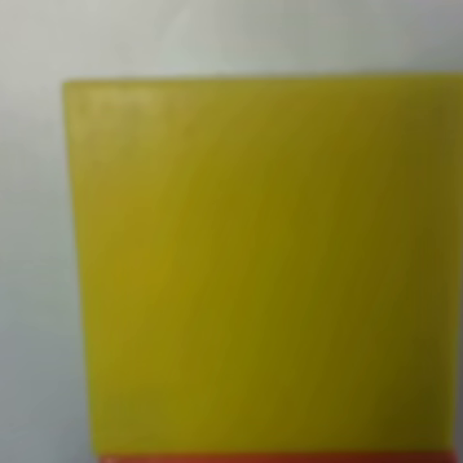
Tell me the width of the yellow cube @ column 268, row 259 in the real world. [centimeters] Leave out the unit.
4.7
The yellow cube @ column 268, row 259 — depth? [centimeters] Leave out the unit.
9.6
